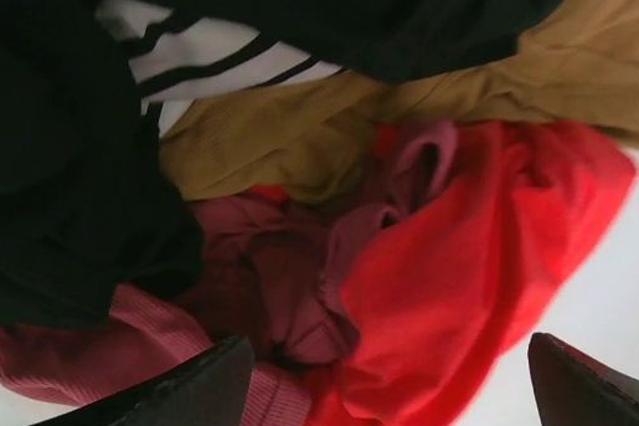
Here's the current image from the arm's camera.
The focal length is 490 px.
Relative to the jaws, the side-to-side position of the fabric seen at (89, 219) is 3.4 inches to the left.
The sideways correction needed to align the end effector with the cloth seen at (448, 287) is 1.0 inches to the right.
Projected onto the approach axis, the distance from the fingertips to the cloth seen at (448, 287) comes to 1.7 inches.
The along-axis distance from the fingertips to the fabric seen at (89, 219) works out to 0.9 inches.
